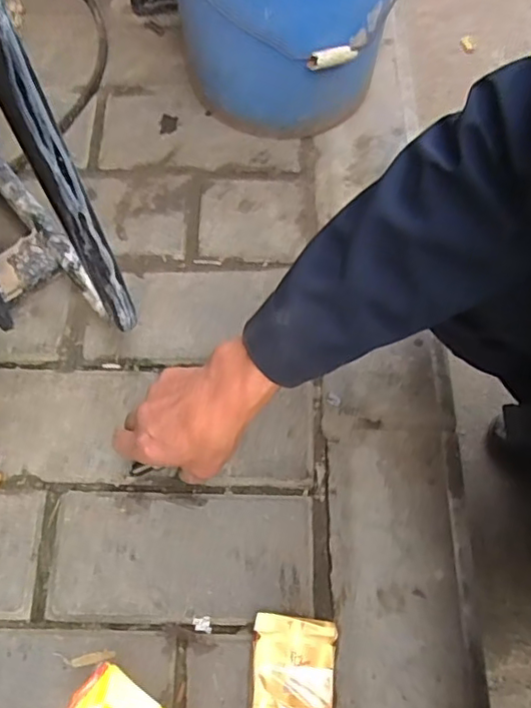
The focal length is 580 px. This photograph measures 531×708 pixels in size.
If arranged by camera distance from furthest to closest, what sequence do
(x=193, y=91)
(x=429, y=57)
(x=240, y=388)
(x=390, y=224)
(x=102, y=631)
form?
(x=429, y=57) → (x=193, y=91) → (x=102, y=631) → (x=240, y=388) → (x=390, y=224)

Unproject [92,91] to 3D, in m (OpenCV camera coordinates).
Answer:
(-0.215, -0.313, 0.790)

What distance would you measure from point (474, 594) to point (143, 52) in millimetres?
771

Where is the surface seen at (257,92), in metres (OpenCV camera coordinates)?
(-0.007, -0.276, 0.695)

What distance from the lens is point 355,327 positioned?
0.386 meters

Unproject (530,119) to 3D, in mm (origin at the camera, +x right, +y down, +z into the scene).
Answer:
(127, -107, 296)

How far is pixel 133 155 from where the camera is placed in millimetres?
734

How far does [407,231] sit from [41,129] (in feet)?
0.705

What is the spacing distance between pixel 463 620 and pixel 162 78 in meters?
0.730

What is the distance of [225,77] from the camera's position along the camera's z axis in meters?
0.693

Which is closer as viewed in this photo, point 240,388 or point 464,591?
point 240,388

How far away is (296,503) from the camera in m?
0.528

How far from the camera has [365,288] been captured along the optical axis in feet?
1.219

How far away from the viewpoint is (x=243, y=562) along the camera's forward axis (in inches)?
19.59

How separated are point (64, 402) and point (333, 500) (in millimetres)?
283

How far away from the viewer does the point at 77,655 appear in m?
0.461

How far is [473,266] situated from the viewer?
0.359m

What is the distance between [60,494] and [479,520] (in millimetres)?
492

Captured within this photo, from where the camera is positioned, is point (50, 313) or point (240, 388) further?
point (50, 313)

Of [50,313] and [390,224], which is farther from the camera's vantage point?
[50,313]

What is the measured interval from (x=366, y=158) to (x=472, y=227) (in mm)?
418

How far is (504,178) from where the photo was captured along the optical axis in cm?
32.4

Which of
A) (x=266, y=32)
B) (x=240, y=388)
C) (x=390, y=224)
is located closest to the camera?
(x=390, y=224)
